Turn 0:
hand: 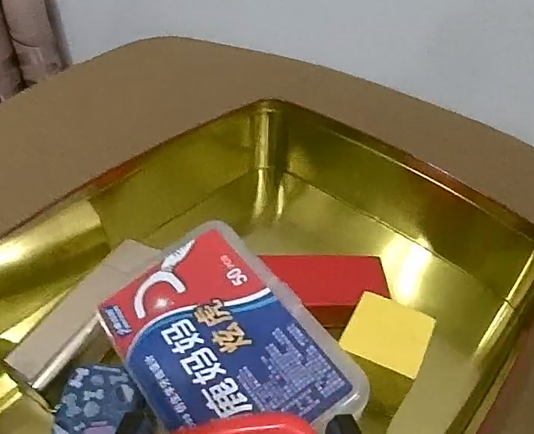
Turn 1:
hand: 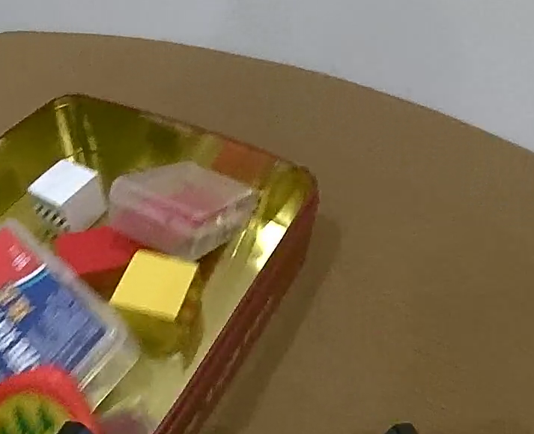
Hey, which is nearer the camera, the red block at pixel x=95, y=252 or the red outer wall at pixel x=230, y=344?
It's the red outer wall.
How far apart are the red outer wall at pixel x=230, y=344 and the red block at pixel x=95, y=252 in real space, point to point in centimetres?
It's about 9.0 cm.
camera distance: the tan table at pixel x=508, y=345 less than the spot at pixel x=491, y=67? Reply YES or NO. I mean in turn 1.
YES
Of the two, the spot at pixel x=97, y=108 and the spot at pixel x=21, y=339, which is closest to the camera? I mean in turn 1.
The spot at pixel x=21, y=339.
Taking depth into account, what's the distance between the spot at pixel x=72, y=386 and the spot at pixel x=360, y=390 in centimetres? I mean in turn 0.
Close to 9.8 cm.
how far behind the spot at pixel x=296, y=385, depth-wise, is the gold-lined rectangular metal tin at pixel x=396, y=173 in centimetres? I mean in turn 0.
9.8 cm.
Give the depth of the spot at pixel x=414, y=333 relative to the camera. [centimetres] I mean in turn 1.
I'd say 21.6 cm.
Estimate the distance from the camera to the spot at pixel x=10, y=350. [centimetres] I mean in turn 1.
Roughly 14.9 cm.
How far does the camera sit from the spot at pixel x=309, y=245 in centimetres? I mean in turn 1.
25.1 cm from the camera.
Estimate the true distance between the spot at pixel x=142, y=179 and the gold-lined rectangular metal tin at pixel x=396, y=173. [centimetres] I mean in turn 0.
About 12.3 cm.
